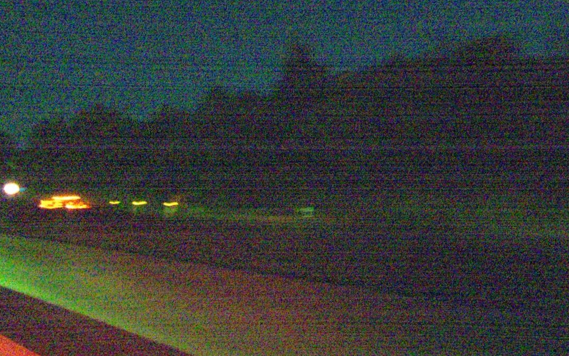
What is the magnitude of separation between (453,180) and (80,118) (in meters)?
59.6

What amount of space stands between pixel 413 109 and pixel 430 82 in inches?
101

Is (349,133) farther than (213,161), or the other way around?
(213,161)

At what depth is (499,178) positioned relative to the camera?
87.7 feet

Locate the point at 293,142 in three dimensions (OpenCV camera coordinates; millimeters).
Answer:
(843, -2800, 43306)

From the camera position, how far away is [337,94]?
41513 mm

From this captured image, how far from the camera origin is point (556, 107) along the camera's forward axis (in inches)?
1003

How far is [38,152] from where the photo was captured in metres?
83.5

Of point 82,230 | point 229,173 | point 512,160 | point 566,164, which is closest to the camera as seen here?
point 82,230

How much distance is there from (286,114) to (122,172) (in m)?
28.3

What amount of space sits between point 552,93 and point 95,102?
6230 cm

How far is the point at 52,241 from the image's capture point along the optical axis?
834 centimetres

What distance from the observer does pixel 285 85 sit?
162 ft

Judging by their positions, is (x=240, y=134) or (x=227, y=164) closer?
(x=227, y=164)

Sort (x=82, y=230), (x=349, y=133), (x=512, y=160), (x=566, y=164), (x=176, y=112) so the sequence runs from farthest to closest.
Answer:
1. (x=176, y=112)
2. (x=349, y=133)
3. (x=512, y=160)
4. (x=566, y=164)
5. (x=82, y=230)

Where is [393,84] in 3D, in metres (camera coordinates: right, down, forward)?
(7.81, -6.56, 37.12)

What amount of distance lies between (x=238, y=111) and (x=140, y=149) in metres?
19.6

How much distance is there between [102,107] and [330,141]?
1946 inches

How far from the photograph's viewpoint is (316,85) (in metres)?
45.4

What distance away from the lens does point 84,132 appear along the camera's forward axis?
71866 mm

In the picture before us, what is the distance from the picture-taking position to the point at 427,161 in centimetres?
3226

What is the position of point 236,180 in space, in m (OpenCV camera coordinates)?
(-3.63, 0.16, 41.82)
